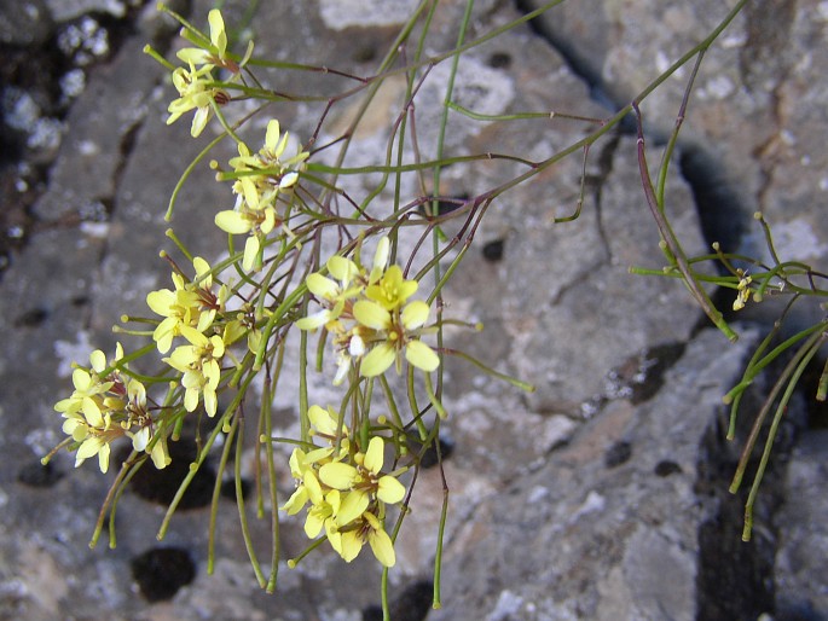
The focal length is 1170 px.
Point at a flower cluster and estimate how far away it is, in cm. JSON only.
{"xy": [345, 489], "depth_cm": 15.4}
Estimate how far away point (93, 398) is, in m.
0.17
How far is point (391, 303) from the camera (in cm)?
14.7
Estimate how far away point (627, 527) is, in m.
0.23
